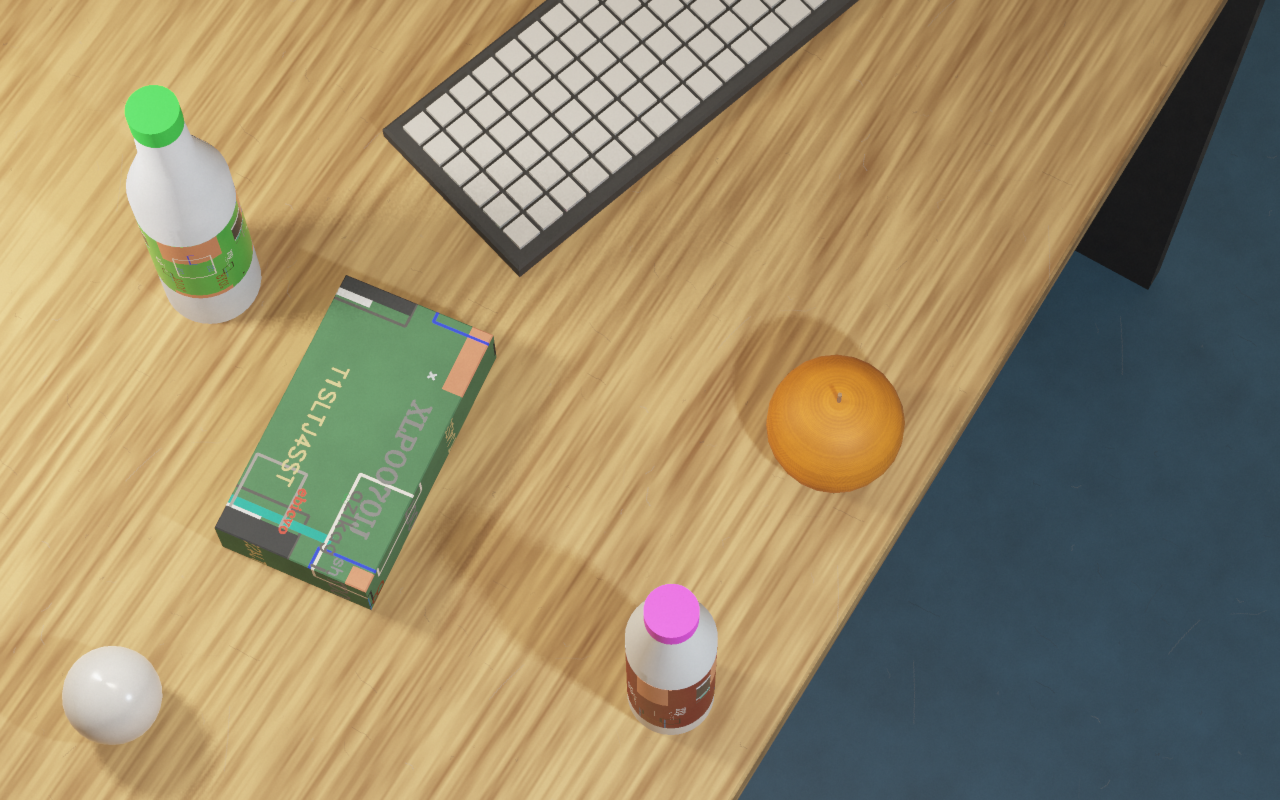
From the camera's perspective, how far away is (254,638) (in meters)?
1.733

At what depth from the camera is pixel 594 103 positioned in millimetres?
1839

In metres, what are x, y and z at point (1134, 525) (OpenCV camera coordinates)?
(0.403, 0.102, 2.403)

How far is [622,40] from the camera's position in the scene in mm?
1855

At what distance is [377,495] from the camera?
172.6cm

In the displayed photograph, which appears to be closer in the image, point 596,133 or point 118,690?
point 118,690

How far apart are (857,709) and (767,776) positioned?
0.298 feet

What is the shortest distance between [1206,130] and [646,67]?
547 millimetres

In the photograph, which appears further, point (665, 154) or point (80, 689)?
point (665, 154)

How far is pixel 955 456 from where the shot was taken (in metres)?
2.425

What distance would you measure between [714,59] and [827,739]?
0.696 meters

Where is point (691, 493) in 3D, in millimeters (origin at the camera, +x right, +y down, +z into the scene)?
(31, 56, 1764)

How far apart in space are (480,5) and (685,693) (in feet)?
1.649

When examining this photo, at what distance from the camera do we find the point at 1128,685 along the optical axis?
92.68 inches

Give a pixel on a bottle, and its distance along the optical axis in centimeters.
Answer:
(188, 212), 166.8 centimeters

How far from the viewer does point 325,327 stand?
1.765 meters

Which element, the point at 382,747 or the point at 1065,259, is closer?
the point at 382,747

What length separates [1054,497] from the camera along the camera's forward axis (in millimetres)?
2412
